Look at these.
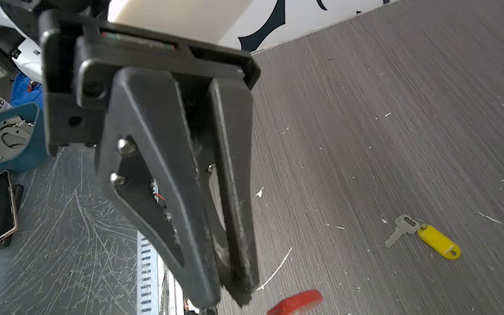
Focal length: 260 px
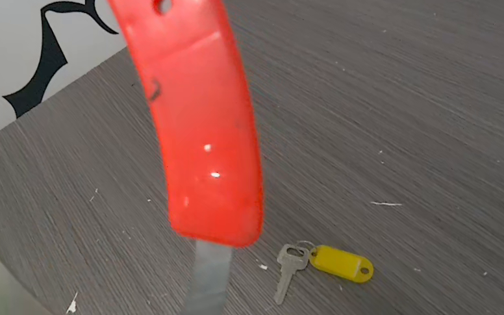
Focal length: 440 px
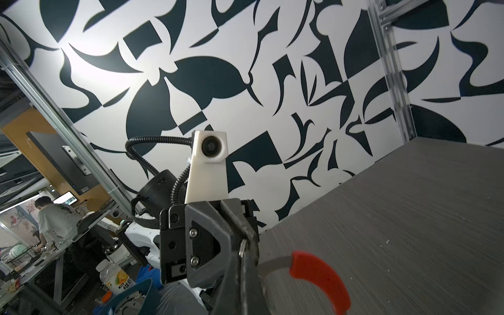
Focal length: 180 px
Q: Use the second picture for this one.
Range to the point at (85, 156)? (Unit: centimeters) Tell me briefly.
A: That's 50.4 cm.
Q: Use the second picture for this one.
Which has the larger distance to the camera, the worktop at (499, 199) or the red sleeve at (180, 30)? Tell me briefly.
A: The worktop is deeper.
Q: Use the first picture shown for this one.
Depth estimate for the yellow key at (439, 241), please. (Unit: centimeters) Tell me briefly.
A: Its depth is about 38.6 cm.
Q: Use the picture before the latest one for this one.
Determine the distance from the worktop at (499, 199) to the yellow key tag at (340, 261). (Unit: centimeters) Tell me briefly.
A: 13.4 cm or so.
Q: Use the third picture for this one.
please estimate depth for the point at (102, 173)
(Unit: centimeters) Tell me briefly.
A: Somewhere near 59.0 cm.
